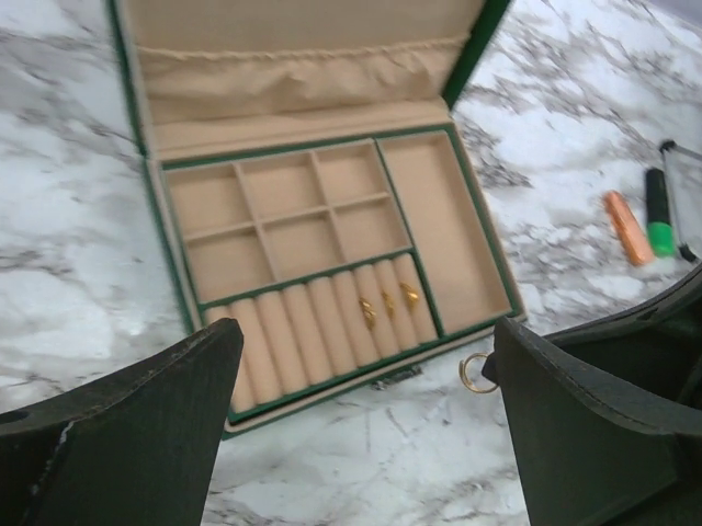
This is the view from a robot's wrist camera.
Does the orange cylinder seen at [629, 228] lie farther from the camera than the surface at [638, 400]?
Yes
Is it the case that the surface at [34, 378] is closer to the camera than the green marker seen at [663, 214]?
Yes
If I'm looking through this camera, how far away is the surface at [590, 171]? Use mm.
Roughly 494 mm
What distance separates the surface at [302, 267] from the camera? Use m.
Roughly 0.319 m
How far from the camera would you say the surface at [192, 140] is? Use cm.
Roughly 30.0 cm
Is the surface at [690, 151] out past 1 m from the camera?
No
